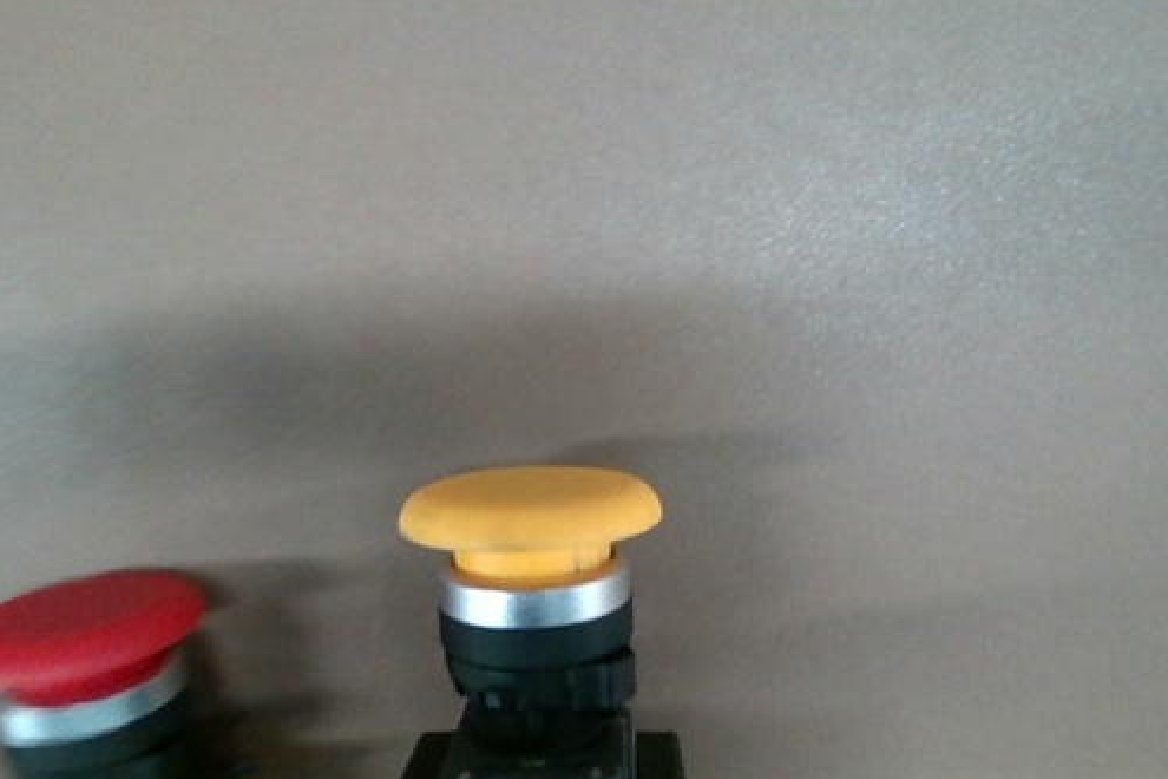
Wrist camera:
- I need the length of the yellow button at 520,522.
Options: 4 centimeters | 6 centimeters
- 4 centimeters
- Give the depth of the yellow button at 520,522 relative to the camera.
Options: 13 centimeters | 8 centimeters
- 13 centimeters
